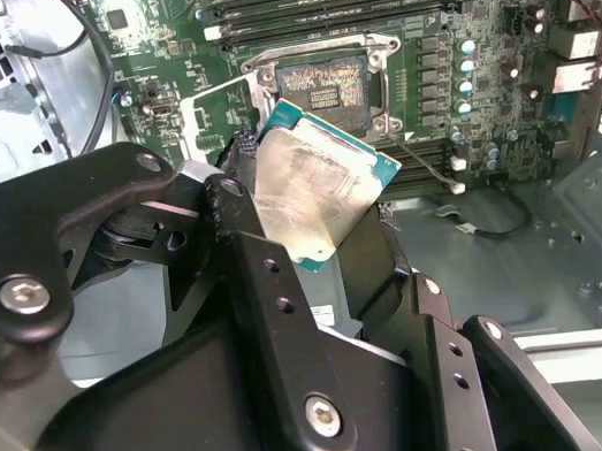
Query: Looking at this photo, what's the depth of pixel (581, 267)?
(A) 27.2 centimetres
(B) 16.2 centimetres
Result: A
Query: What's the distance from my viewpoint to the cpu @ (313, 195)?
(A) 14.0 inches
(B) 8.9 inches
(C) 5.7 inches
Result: C
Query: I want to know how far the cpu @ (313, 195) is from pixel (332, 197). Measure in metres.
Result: 0.006 metres
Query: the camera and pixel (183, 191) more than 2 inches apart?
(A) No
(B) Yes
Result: B
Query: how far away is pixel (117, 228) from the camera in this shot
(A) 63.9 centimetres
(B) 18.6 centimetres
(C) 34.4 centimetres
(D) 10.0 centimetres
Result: D
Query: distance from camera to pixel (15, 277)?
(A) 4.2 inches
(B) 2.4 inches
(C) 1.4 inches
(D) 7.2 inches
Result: B
